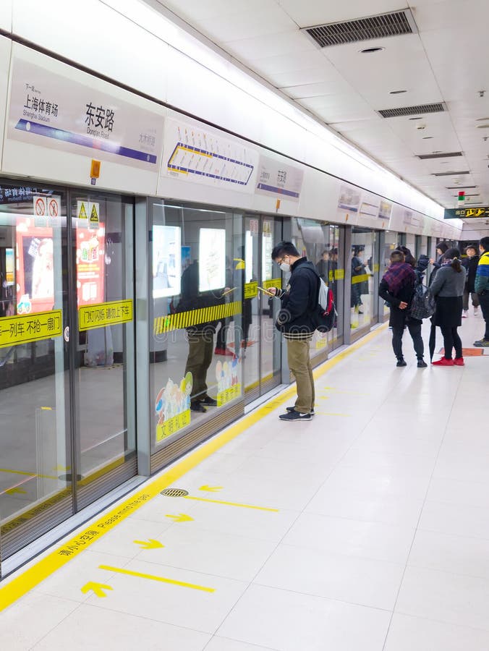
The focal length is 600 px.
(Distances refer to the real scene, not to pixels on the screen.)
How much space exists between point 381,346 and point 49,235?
763 centimetres

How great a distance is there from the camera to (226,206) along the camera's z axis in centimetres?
537

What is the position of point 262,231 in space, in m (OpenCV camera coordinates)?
(0.20, -1.07, 6.81)

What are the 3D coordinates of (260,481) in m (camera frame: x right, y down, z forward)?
(0.12, 1.13, 4.34)

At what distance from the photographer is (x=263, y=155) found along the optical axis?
574 cm

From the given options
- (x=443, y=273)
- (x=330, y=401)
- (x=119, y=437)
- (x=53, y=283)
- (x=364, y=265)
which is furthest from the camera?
(x=364, y=265)

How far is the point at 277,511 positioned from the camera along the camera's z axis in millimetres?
3826

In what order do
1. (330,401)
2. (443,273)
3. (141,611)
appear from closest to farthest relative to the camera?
(141,611)
(330,401)
(443,273)

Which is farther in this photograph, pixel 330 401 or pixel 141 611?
pixel 330 401

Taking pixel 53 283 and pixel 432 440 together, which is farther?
pixel 432 440

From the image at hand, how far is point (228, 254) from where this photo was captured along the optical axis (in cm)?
585

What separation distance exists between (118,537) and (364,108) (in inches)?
199

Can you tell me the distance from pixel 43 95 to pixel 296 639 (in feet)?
9.02

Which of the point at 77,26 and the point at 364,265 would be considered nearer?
the point at 77,26

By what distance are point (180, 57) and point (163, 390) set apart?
247cm

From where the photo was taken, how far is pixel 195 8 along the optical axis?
12.2ft

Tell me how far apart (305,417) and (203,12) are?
3.67 metres

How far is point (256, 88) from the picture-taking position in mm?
5406

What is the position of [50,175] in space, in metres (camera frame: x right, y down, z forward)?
(-1.00, -0.77, 3.07)

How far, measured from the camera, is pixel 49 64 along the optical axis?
9.46ft

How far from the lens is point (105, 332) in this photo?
14.3 feet

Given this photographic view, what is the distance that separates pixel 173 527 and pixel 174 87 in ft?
9.48

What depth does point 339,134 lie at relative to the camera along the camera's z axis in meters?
7.77
